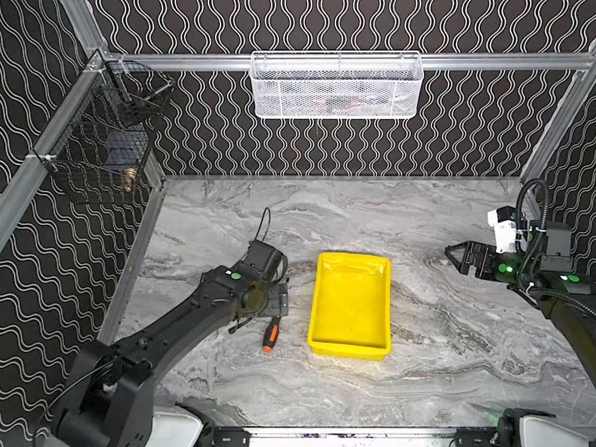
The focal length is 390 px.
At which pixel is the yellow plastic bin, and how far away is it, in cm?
(350, 315), 93.2 cm
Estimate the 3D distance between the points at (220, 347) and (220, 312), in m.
0.370
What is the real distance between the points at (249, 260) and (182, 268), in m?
0.415
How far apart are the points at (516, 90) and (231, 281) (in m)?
0.900
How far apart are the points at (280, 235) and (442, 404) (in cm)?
57.4
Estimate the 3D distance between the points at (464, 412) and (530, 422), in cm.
19.5
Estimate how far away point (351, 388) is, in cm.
84.1
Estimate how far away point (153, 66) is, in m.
0.950
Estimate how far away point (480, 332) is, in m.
0.918
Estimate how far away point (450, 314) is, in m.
0.947
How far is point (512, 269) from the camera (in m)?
0.698
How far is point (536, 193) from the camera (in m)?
1.255
